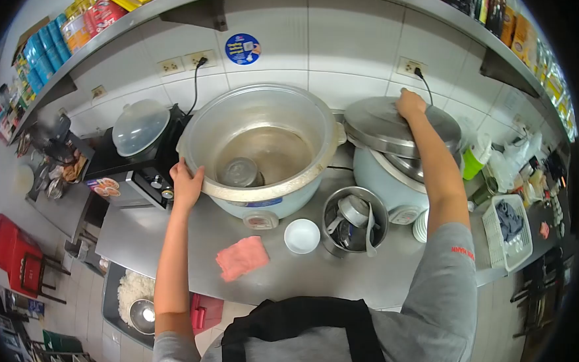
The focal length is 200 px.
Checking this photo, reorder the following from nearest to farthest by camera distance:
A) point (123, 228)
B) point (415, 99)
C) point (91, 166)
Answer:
point (415, 99) < point (123, 228) < point (91, 166)

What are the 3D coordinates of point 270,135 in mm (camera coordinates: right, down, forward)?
(-69, -169, 736)

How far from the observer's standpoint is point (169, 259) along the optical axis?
0.311 metres

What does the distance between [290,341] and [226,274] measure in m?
0.415

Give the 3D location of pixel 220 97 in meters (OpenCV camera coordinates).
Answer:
(-0.222, -0.277, 0.600)

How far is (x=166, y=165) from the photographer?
1.810ft

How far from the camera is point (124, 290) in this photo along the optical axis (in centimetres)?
60.6

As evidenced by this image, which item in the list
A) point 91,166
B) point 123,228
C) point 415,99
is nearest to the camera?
point 415,99

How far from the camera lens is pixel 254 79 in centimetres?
66.2

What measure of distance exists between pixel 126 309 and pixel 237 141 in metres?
0.945

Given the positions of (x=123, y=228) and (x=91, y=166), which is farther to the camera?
(x=91, y=166)

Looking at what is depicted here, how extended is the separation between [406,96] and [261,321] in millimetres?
583

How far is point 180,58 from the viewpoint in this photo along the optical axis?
0.560 meters

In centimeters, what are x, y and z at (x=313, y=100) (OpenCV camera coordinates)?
(7.5, -24.5, 58.3)

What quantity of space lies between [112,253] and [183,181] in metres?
0.688

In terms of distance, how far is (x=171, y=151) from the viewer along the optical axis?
0.565 m

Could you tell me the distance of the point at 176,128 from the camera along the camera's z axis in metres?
0.605

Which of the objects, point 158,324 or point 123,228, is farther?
point 123,228

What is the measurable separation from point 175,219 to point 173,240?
4.2cm

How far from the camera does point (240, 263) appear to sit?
0.556 metres

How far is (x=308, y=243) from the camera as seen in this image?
590 mm

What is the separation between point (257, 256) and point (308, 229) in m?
0.175

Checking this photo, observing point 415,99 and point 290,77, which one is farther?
point 290,77
